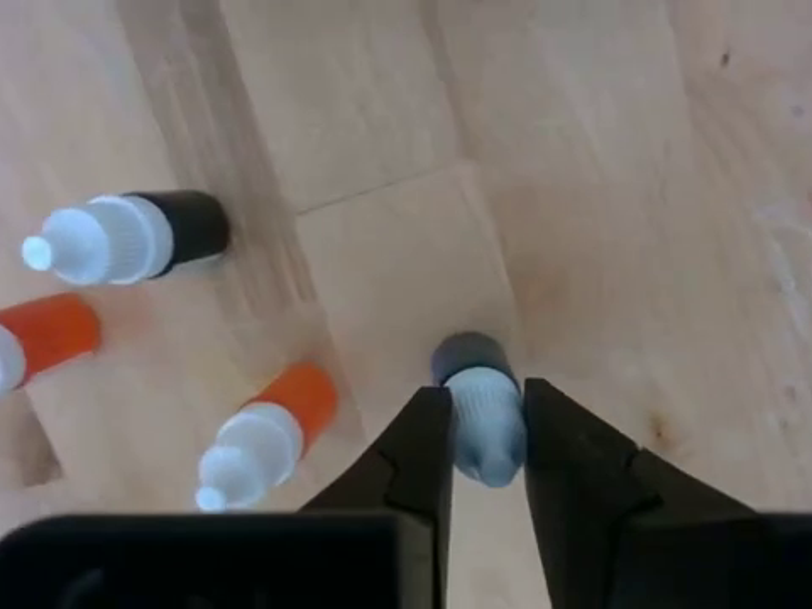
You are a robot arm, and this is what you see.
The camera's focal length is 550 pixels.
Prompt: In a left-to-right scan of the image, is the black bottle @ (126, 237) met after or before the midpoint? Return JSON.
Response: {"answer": "before"}

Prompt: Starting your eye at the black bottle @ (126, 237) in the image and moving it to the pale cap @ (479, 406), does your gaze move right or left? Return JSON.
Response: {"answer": "right"}

